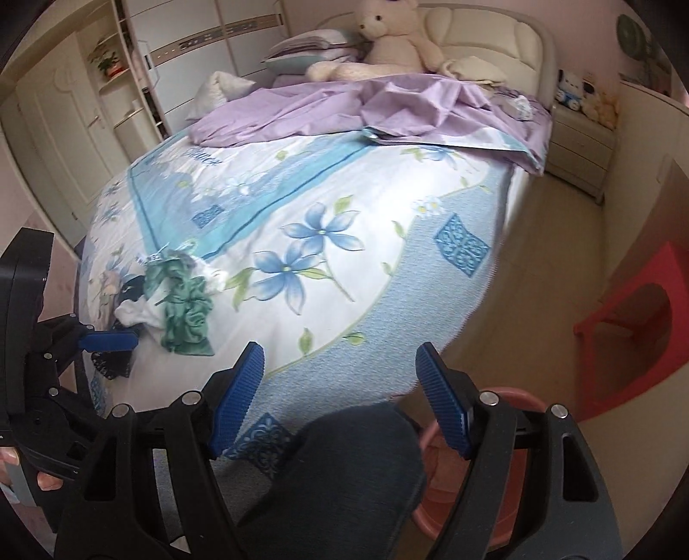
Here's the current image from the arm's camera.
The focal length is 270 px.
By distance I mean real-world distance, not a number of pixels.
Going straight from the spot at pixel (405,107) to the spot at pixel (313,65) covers 84.2cm.
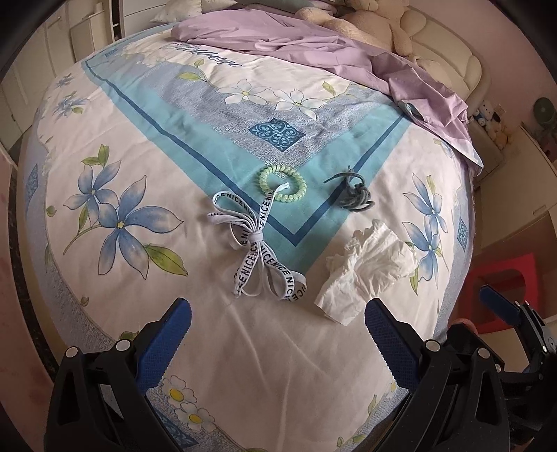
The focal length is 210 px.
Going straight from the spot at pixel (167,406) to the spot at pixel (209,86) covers 55.0cm.
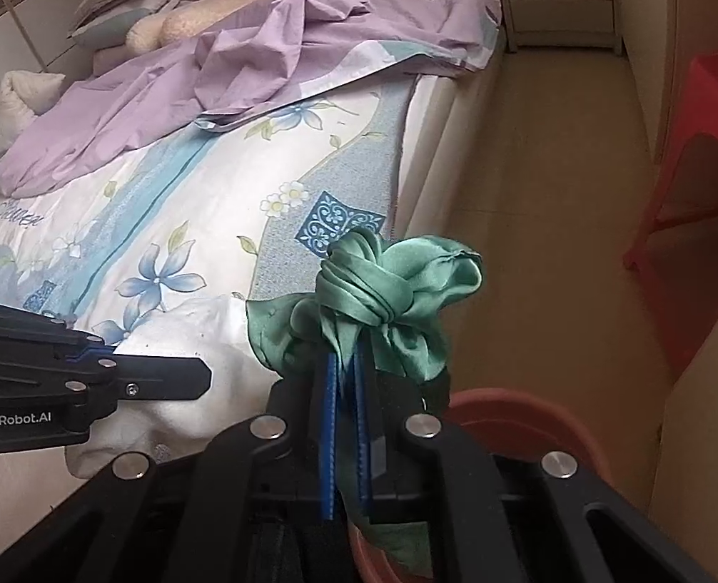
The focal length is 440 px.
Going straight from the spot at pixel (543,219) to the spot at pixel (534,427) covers 60.3cm.
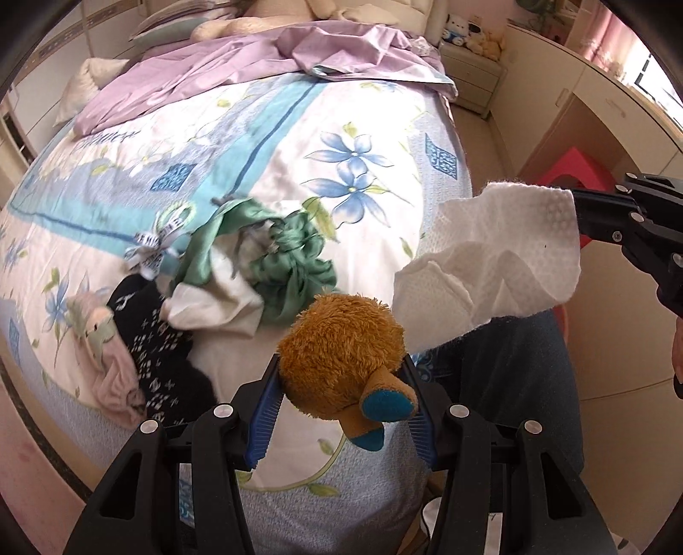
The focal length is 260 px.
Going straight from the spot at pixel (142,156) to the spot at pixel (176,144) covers 8.6cm.
